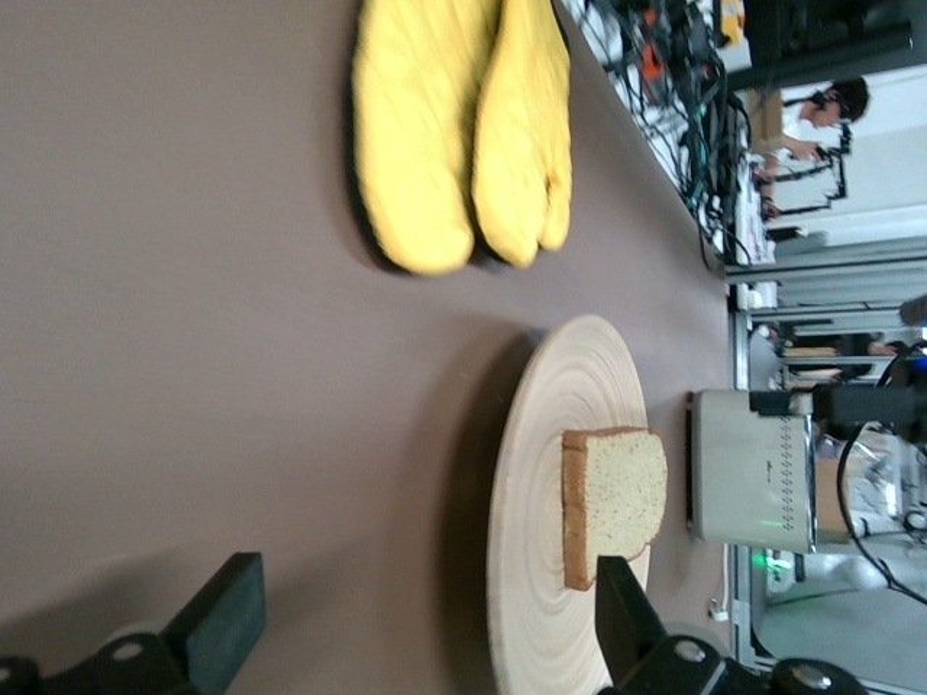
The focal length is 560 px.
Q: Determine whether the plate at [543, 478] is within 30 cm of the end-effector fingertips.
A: yep
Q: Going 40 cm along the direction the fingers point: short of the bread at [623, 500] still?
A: nope
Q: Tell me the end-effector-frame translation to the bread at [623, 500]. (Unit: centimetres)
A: 12.3 cm to the right, 6.6 cm down, 23.9 cm forward
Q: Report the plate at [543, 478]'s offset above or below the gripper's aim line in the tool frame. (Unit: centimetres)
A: 3.4 cm down
